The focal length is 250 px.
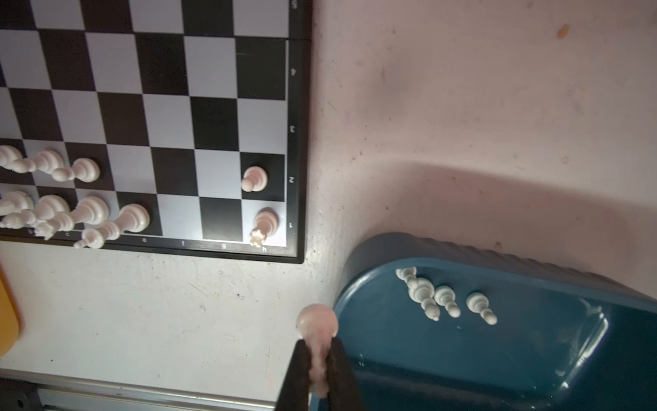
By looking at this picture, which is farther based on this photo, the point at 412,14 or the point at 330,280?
the point at 330,280

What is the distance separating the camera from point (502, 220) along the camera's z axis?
0.647ft

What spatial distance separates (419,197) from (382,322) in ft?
0.355

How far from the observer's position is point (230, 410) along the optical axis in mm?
257

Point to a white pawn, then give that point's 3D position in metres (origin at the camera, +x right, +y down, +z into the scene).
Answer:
[317, 323], at (-0.005, 0.043, 0.096)

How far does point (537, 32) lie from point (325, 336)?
20.9 cm

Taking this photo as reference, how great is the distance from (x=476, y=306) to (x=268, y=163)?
19.2 centimetres

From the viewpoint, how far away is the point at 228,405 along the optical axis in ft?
0.839

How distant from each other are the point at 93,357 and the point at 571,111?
0.459 meters

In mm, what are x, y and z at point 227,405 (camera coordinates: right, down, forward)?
(-108, 200, 256)

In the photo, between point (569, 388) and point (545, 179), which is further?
point (569, 388)

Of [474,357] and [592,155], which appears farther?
[474,357]

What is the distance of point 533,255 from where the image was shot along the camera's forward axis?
0.205 metres

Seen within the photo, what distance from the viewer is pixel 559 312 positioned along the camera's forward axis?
0.702 feet

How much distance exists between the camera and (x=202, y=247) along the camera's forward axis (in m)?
0.188

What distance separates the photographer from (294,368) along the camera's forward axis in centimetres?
7.5

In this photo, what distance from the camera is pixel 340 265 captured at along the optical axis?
0.685ft

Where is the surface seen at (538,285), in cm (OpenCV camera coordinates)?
(11.0, 4.0, 13.7)
